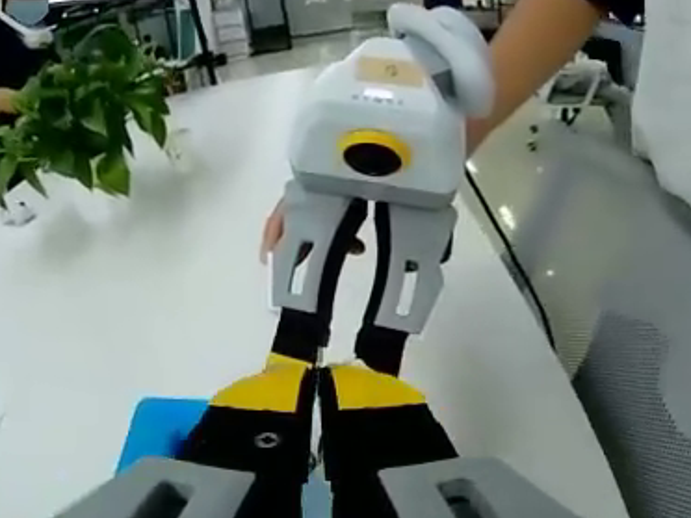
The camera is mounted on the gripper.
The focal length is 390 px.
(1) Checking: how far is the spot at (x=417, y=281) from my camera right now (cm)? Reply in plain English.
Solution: From the viewpoint of this photo, the spot at (x=417, y=281) is 17.7cm away.
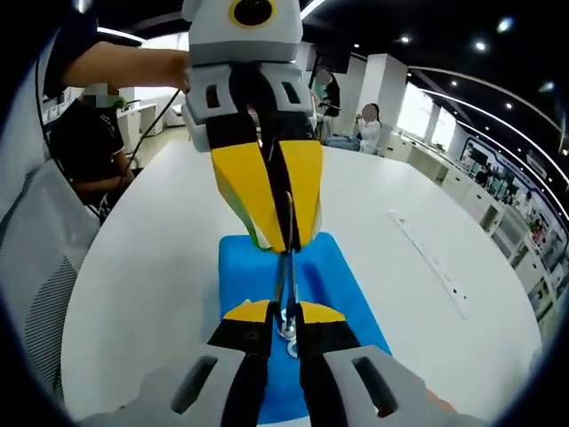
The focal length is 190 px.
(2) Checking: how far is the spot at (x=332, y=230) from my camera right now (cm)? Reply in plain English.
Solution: From the viewpoint of this photo, the spot at (x=332, y=230) is 29.9cm away.
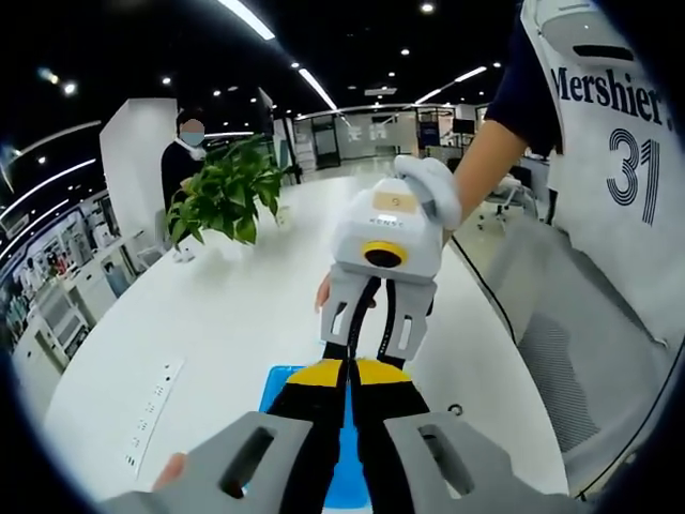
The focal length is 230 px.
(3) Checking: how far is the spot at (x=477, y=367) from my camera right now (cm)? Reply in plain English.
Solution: From the viewpoint of this photo, the spot at (x=477, y=367) is 24.8cm away.
